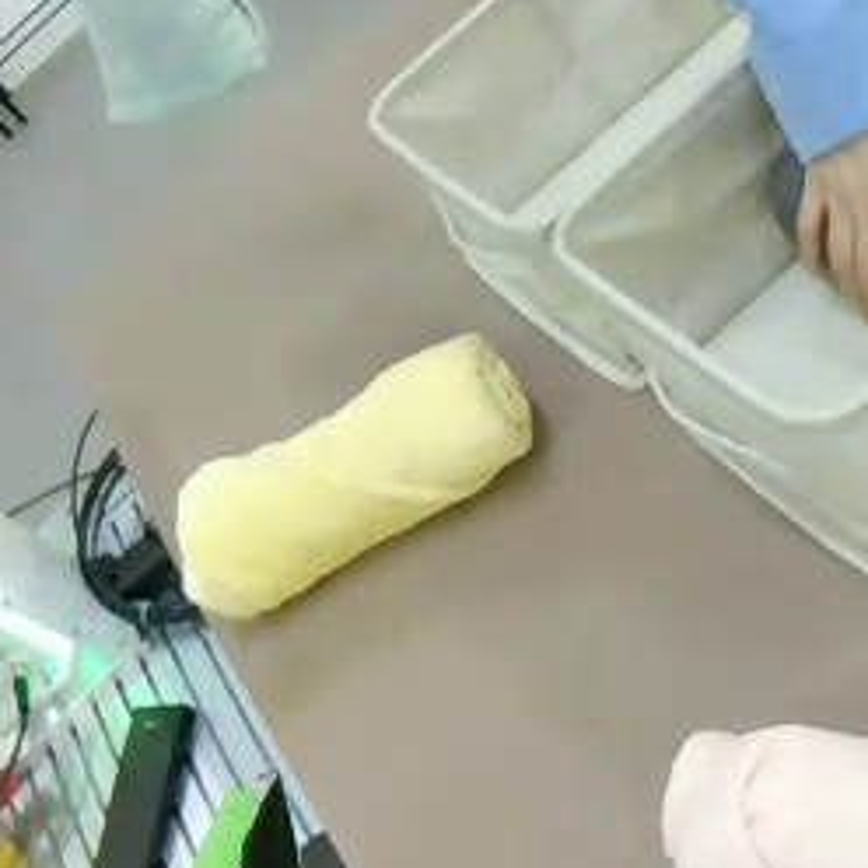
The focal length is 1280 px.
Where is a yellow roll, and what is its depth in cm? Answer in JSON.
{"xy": [278, 516], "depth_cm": 71.9}
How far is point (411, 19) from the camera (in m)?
1.115
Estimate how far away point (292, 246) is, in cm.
98.7
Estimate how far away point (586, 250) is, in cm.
64.7
